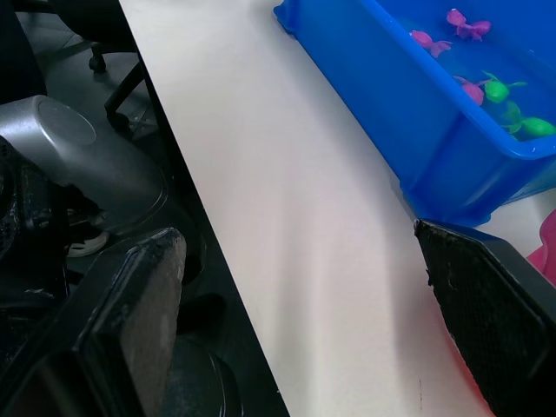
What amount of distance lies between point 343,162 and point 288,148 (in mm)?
45

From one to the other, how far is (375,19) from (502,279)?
8.82 inches

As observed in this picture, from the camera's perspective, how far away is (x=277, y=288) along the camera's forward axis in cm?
21.9

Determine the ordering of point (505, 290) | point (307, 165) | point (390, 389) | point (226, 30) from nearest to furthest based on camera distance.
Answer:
1. point (505, 290)
2. point (390, 389)
3. point (307, 165)
4. point (226, 30)

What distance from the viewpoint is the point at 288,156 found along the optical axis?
27.5cm

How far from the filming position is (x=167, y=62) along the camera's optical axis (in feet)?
1.105

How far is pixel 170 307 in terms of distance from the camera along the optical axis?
7.9 cm

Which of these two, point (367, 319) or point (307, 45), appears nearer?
point (367, 319)

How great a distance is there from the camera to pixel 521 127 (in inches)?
11.01

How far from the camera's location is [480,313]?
0.229ft

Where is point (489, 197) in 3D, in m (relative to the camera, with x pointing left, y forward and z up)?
(-0.129, 0.207, 0.005)

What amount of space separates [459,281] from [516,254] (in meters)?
0.014

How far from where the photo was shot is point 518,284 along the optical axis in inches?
2.38

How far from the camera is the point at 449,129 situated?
20.8cm

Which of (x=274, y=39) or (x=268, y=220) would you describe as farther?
(x=274, y=39)

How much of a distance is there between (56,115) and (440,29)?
400 millimetres

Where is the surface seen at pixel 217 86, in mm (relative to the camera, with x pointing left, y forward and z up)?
(57, 320, 113)

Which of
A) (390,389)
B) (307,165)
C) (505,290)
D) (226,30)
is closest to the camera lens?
(505,290)

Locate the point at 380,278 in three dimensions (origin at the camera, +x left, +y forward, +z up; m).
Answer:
(-0.067, 0.222, -0.047)

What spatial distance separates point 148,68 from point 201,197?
6.51 inches

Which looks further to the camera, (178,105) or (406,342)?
(178,105)

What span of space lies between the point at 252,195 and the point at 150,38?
231 mm

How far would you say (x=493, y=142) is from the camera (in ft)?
0.582
